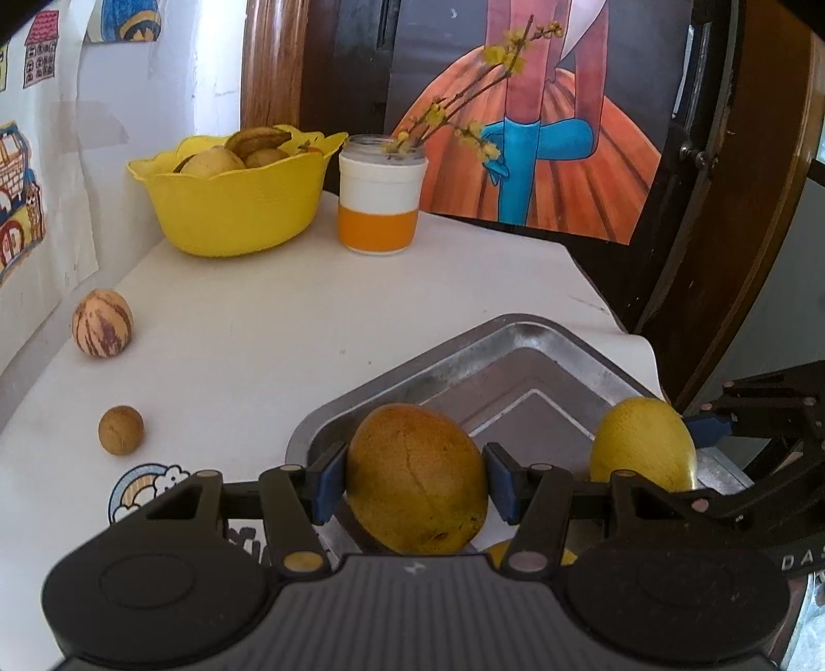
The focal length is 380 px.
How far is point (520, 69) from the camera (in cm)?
21.7
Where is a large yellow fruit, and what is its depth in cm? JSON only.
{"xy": [416, 478], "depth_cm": 12.3}
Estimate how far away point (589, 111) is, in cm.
55.9
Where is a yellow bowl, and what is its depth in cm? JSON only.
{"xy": [233, 213], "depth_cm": 26.7}
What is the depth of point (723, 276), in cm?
59.7
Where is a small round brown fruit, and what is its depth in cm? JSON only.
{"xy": [118, 429], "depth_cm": 15.0}
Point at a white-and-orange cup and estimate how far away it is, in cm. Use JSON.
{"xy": [379, 182], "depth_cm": 30.1}
